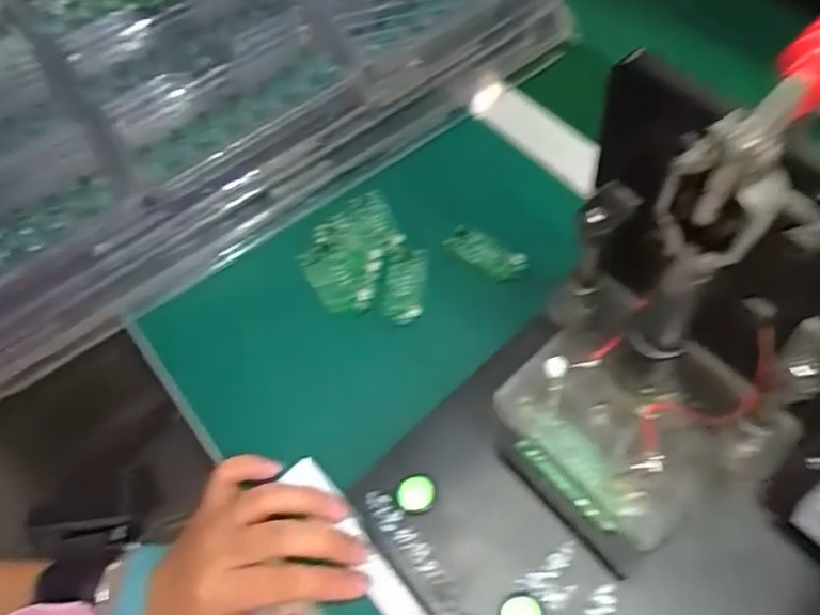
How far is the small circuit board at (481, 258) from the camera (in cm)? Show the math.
Edges: (451, 234), (523, 276)
Real size ≈ 5.8 cm
Size in pixels = sqrt((523 - 451)^2 + (276 - 234)^2) = 83 px
Focal length ≈ 650 px
Distance = focal length * real size / size in pixels = 650 * 5.8 / 83 = 45.4 cm
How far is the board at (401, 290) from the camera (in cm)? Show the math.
Edges: (410, 248), (398, 325)
Real size ≈ 5.3 cm
Size in pixels = sqrt((410 - 398)^2 + (325 - 248)^2) = 78 px
Distance = focal length * real size / size in pixels = 650 * 5.3 / 78 = 44.2 cm
